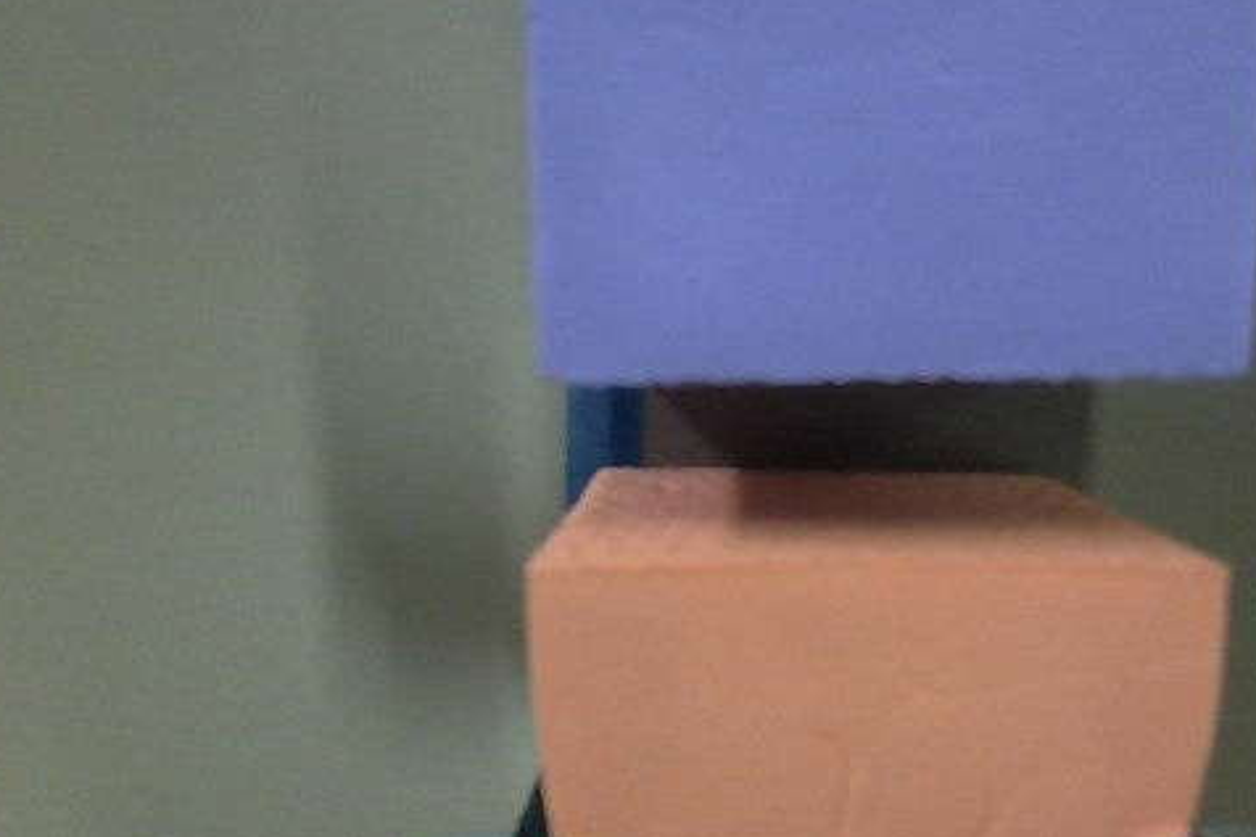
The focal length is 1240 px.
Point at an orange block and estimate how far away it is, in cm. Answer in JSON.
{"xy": [877, 730], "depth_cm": 10.8}
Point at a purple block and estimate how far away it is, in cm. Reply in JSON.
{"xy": [895, 109], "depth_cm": 9.8}
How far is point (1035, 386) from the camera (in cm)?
16.4
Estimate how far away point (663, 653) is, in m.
0.106
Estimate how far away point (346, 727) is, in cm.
17.2
